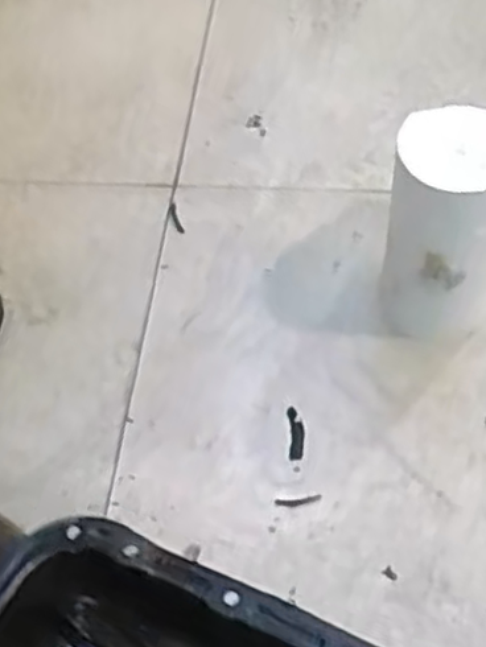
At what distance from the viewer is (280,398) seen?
586mm

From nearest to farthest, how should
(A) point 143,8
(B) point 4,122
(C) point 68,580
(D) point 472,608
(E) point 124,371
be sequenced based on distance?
(C) point 68,580, (D) point 472,608, (E) point 124,371, (B) point 4,122, (A) point 143,8

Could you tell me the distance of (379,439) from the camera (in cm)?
57.0

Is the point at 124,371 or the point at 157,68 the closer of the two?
the point at 124,371

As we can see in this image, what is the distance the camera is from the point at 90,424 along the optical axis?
58.5 cm

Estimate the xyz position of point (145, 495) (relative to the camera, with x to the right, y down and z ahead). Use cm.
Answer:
(-6.2, 11.0, 55.3)

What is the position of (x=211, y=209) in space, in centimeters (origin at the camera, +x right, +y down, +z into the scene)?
(-2.5, -9.0, 69.6)

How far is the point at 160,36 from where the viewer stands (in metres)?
0.84

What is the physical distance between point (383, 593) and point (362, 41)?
0.51 meters

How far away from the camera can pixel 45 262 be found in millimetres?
669

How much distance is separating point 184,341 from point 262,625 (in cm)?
27.7

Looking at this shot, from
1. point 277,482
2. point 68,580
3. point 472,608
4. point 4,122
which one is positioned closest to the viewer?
point 68,580

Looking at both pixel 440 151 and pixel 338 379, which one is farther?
pixel 338 379

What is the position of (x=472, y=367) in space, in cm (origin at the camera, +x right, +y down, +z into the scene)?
(15.7, 3.1, 60.1)

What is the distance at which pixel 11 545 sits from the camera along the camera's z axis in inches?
16.97

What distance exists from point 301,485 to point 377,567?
70 mm

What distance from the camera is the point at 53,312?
64.5 centimetres

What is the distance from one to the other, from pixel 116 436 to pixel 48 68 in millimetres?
415

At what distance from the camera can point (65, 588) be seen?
431 millimetres

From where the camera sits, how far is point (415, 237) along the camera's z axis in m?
0.55

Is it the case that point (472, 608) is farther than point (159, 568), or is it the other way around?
point (472, 608)

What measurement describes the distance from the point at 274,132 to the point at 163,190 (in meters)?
0.11
